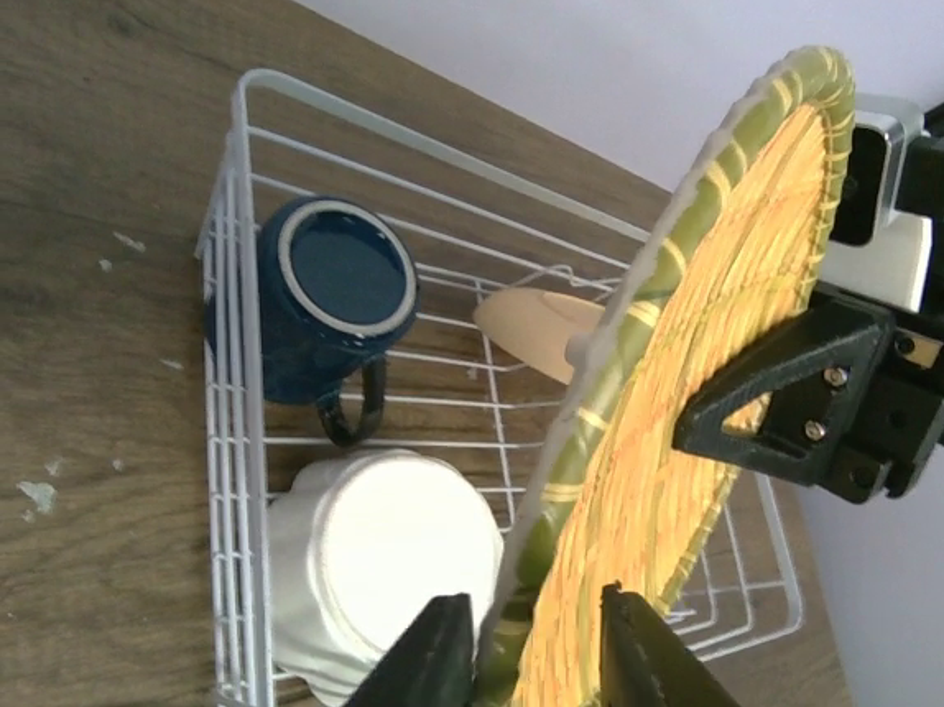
- Tell me if the dark blue mug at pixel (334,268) is further right than the fingers. Return a boolean.
- false
- left or right of the jaws: the woven orange-yellow plate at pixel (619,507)
Tell me briefly.
- Going by the photo, right.
- how far ahead of the gripper tips is the dark blue mug along its axis
I need it in cm. Round it. Tell me briefly.
- Close to 23 cm.
